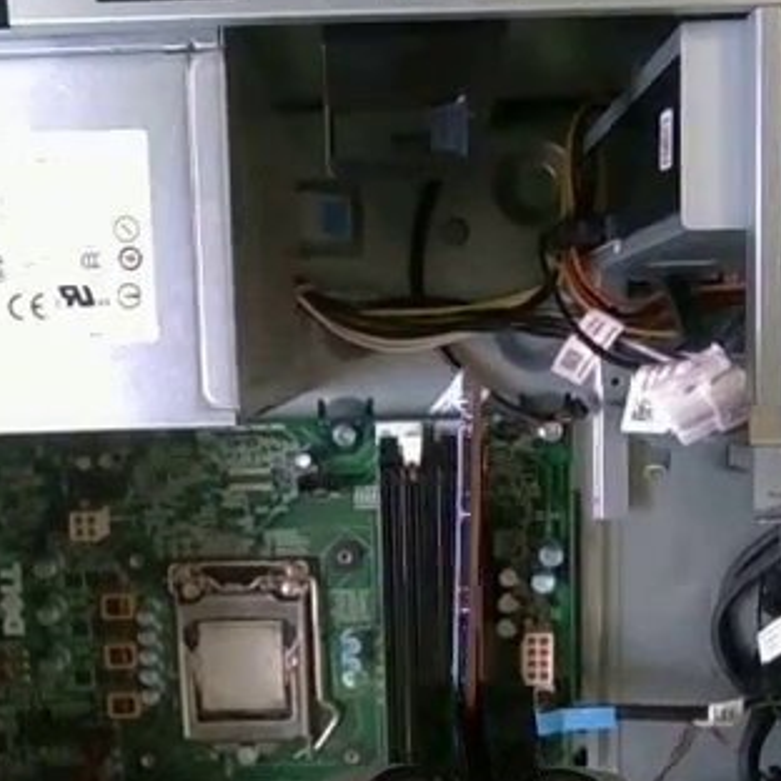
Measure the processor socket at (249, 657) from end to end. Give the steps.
Physical size ≈ 6.7 cm
Edges: (241, 561), (257, 743)
Apparent size = √((257 - 241)² + (743 - 561)²) = 183 px
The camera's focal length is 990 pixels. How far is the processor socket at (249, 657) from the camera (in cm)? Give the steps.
Depth = focal length · physical size / apparent size = 990 · 6.7 / 183 = 36.2 cm
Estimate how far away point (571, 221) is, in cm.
28.0
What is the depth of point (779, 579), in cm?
35.7
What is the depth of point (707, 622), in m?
0.373
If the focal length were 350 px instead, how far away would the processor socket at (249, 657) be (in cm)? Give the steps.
Depth = focal length · physical size / apparent size = 350 · 6.7 / 183 = 12.8 cm
